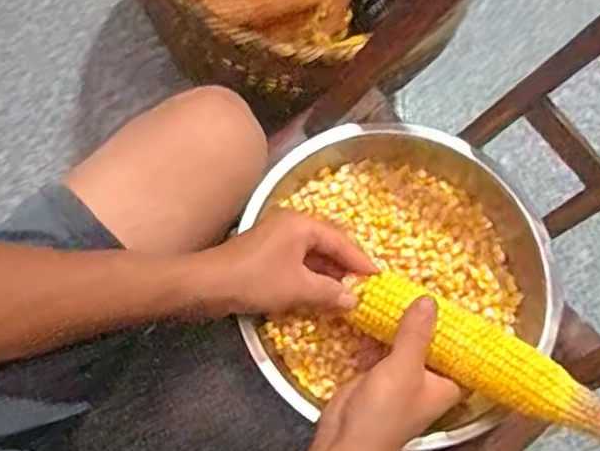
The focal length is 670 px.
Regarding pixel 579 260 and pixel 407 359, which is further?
pixel 579 260

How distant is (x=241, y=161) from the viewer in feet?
1.763

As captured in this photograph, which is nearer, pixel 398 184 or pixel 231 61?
pixel 398 184

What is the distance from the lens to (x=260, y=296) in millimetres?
482

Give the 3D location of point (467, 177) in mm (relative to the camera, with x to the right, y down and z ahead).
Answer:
(158, -45, 646)

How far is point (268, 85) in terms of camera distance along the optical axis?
0.718 metres

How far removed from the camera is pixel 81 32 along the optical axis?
1.022 m

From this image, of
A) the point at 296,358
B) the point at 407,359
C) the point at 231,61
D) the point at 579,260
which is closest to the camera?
the point at 407,359

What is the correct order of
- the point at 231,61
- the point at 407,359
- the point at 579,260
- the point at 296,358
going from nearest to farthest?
1. the point at 407,359
2. the point at 296,358
3. the point at 231,61
4. the point at 579,260

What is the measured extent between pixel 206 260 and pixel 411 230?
21.0cm

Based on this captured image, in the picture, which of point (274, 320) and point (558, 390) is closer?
point (558, 390)

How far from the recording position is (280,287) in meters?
0.485

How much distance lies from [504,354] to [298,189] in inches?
9.15

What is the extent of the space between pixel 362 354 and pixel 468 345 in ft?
0.352

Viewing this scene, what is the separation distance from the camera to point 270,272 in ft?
1.581

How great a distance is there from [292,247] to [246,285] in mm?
45

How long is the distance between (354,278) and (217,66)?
1.000ft

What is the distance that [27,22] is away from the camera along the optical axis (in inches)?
40.44

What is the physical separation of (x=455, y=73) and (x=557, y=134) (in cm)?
50.7

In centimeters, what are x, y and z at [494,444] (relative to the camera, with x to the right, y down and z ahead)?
(17.3, 19.6, 60.3)

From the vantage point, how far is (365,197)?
617 millimetres

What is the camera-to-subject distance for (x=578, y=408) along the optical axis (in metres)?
0.487

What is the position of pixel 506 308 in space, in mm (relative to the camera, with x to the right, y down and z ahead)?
(183, 74, 603)
